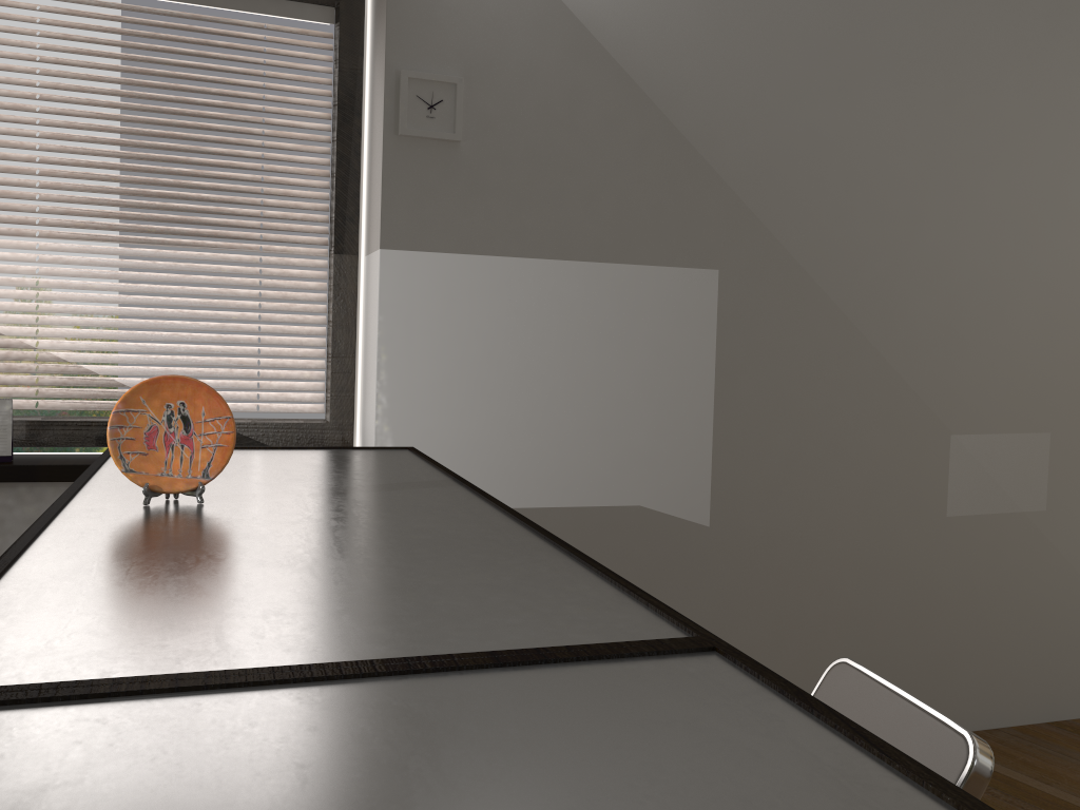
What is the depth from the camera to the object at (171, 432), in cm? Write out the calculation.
Edges: (174, 375), (174, 497)
Actual span across the line of sight ≈ 18.7 cm
Span in pixels = 497 - 375 = 122 px
Focal length ≈ 940 px
Depth = focal length × actual span / span in pixels = 940 × 18.7 / 122 = 144.1 cm
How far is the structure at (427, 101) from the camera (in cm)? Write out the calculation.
Edges: (428, 74), (428, 138)
Actual span across the line of sight ≈ 18.4 cm
Span in pixels = 138 - 74 = 64 px
Depth = focal length × actual span / span in pixels = 940 × 18.4 / 64 = 270.2 cm
